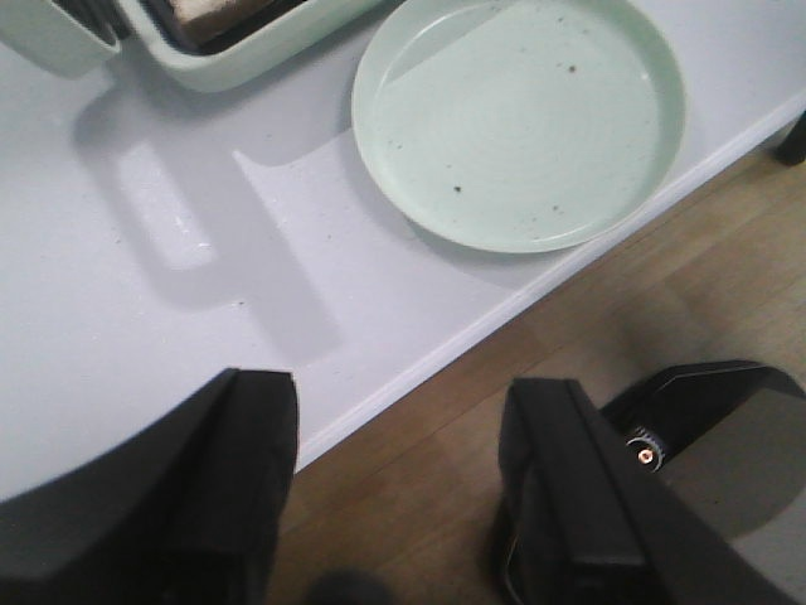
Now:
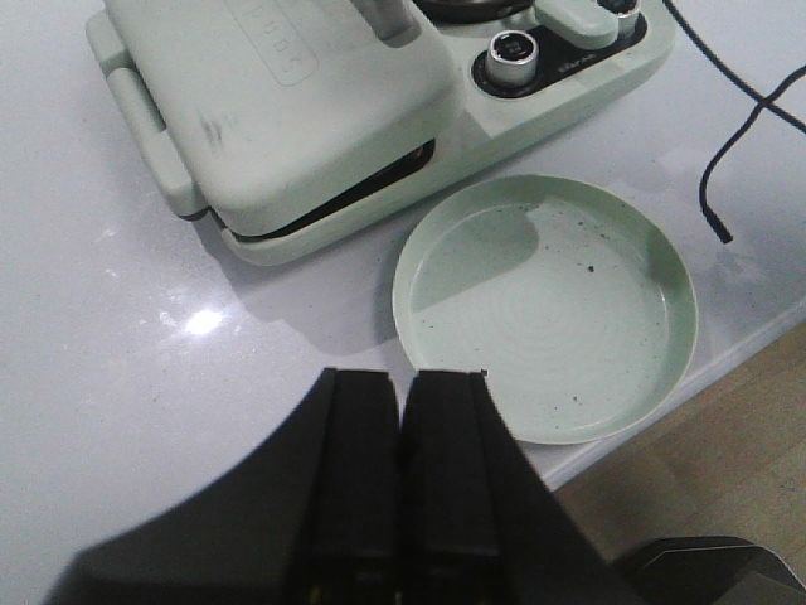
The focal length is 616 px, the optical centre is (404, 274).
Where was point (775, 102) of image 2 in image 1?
out of view
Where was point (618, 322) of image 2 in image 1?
[602, 123]
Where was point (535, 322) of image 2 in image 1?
[511, 132]
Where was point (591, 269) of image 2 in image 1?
[572, 69]
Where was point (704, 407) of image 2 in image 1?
[720, 239]
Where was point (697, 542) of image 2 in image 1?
[707, 368]
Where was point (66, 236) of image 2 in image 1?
[8, 86]
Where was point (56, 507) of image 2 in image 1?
[36, 354]
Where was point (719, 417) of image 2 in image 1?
[735, 248]
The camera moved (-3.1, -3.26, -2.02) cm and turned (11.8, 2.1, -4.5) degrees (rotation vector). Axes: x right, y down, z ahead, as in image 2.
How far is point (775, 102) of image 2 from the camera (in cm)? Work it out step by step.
Match in image 1: out of view, so can't triangulate
Depth ≈ 47.5 cm
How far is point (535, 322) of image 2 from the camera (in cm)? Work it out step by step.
Match in image 1: (511, 132)
Lens distortion: small
With the camera's turn undone = (511, 132) rotated by (-11.8, -2.1, 4.5) degrees = (491, 269)
Parallax in y = 269 − 322 = -53 px
Pixels from centre = 269 − 274 = -5 px
Depth = (focal length × move down − pixels from centre × move ahead) ÷ parallax = (616 × (-3.26) − (-5) × (-2.02)) ÷ (-53) = (-2008.16 − 10.1) ÷ (-53) = -2018.26 ÷ (-53) = 38.1 cm
